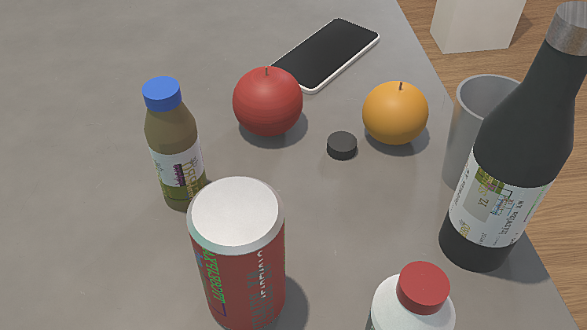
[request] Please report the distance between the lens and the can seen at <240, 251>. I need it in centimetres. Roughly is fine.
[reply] approx. 31 cm
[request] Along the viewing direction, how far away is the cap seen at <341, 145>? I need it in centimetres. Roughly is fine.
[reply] approx. 52 cm
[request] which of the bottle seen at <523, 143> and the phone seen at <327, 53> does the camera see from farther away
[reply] the phone
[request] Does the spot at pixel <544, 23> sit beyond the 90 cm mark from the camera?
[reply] yes
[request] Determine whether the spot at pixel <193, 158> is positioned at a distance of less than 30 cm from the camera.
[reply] no
